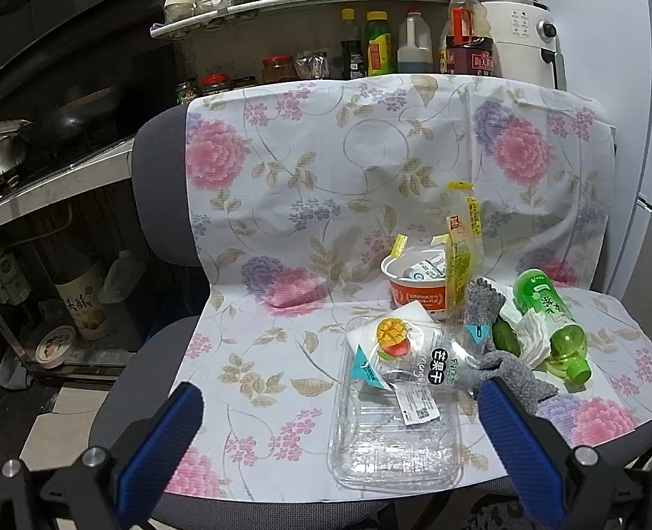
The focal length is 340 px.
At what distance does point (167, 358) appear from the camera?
1.546ft

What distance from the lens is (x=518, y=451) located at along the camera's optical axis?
74mm

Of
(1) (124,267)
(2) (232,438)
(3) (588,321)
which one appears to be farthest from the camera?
(1) (124,267)

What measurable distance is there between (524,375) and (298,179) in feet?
1.300

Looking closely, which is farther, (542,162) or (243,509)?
(542,162)

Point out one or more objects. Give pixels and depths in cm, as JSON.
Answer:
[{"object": "grey rag", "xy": [507, 367], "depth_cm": 30.9}, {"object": "dried-mango wrapper", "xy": [413, 356], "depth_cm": 36.2}, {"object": "green bottle", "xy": [554, 328], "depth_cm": 36.7}, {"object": "floral cloth", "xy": [286, 361], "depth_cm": 45.4}, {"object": "white air fryer", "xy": [524, 37], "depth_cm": 57.5}, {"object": "orange instant-noodle cup", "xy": [419, 284], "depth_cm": 43.6}]

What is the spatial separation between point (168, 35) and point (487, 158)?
83.4cm

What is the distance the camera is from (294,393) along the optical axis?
15.76 inches

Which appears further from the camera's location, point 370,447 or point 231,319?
point 231,319

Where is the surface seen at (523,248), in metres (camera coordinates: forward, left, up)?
(0.541, -0.354, 0.036)

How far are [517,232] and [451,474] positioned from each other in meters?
0.419

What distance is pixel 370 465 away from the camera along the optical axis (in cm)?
29.6

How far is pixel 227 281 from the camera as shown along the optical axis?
583 millimetres

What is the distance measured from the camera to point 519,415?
0.265 feet

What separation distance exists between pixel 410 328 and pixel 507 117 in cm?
38.3

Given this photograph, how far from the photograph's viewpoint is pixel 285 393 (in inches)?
15.77

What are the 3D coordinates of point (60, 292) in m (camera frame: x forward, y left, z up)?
(0.960, 0.967, -0.076)

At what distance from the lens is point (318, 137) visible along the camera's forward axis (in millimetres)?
478
